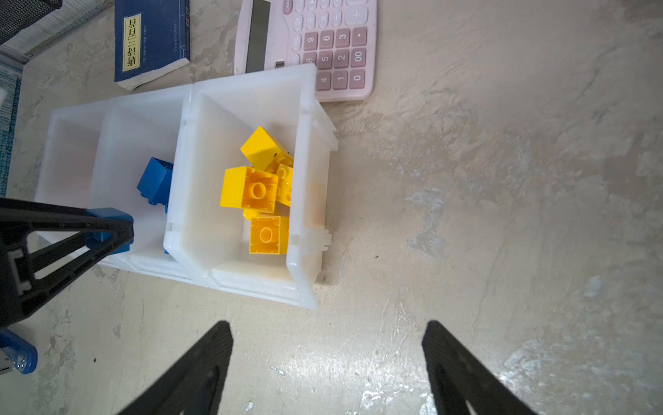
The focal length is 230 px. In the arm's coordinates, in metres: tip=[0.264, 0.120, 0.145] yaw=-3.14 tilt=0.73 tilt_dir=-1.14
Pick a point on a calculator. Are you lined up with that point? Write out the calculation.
Calculator: at (323, 33)
Going straight down, the gripper lands at: (375, 288)
Error right in the picture ≈ -0.039 m
Error up in the picture ≈ 0.240 m
Picture right, in the arm's axes = (cos(yaw), sin(yaw)) = (cos(-3.14), sin(-3.14)) = (-1.000, -0.002)
Picture up, in the arm's axes = (-sin(yaw), cos(yaw)) = (0.002, -1.000)
Move = error right × picture right + error up × picture up = -0.039 × (-1.000, -0.002) + 0.240 × (0.002, -1.000) = (0.039, -0.240) m
New position = tip + move = (0.264, 0.120) + (0.039, -0.240) = (0.303, -0.120) m
Distance to move = √(0.039² + (-0.240)²) = 0.243 m
Lined up (within 0.02 m)? 0.243 ≥ 0.02, so no
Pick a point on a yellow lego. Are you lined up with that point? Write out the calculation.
Yellow lego: at (268, 239)
Going straight down, the gripper lands at: (375, 288)
Error right in the picture ≈ -0.088 m
Error up in the picture ≈ 0.041 m
Picture right, in the arm's axes = (cos(yaw), sin(yaw)) = (cos(-3.14), sin(-3.14)) = (-1.000, -0.002)
Picture up, in the arm's axes = (-sin(yaw), cos(yaw)) = (0.002, -1.000)
Move = error right × picture right + error up × picture up = -0.088 × (-1.000, -0.002) + 0.041 × (0.002, -1.000) = (0.088, -0.041) m
New position = tip + move = (0.264, 0.120) + (0.088, -0.041) = (0.352, 0.079) m
Distance to move = √(0.088² + (-0.041)²) = 0.097 m
Lined up (within 0.02 m)? 0.097 ≥ 0.02, so no
